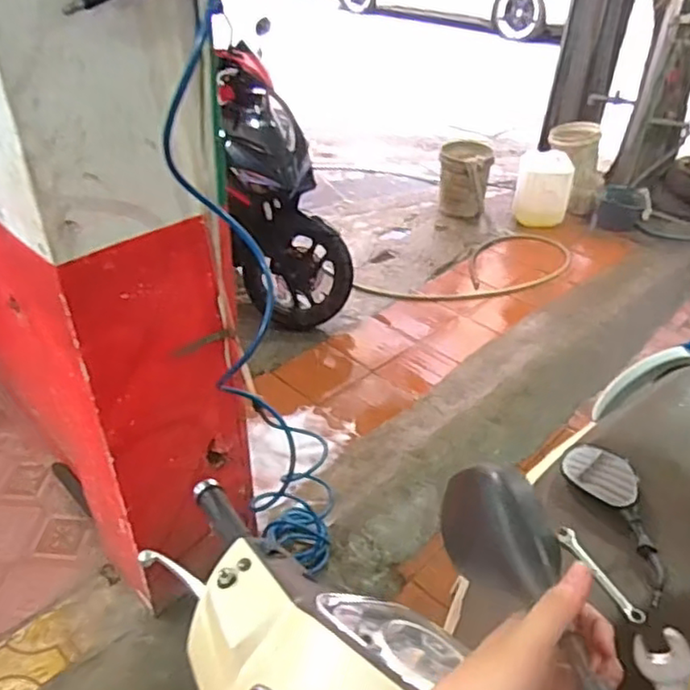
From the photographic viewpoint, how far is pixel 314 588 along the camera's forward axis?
1.960 ft

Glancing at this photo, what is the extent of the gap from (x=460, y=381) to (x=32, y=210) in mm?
1798

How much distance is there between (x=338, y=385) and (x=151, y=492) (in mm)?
1413

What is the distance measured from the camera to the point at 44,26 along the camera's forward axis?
86.8 centimetres

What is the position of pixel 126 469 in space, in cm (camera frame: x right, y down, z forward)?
(-46.8, 26.7, 134.0)

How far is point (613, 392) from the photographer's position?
4.107 feet

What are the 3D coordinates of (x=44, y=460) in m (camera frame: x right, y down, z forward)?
(-0.998, 0.386, 2.080)

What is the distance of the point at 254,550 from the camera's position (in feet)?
2.05

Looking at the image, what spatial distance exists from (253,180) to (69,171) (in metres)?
1.60

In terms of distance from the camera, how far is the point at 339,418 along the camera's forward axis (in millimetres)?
2352

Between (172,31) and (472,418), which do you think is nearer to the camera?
(172,31)

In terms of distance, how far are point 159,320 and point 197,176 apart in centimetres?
29.4

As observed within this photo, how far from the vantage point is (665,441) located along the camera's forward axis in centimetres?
116.2

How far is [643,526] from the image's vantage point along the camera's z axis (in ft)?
3.17

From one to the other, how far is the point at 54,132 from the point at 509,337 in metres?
2.20

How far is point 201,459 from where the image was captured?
1.46 m

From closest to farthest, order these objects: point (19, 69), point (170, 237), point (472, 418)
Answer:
1. point (19, 69)
2. point (170, 237)
3. point (472, 418)

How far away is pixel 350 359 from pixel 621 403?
165.8cm

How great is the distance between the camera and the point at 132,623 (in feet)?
5.51

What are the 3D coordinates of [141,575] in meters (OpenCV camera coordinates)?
(-0.510, 0.579, 1.554)

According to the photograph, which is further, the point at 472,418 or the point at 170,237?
the point at 472,418

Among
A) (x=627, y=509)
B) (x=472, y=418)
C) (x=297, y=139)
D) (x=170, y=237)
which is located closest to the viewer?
(x=627, y=509)

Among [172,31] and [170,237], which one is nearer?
[172,31]
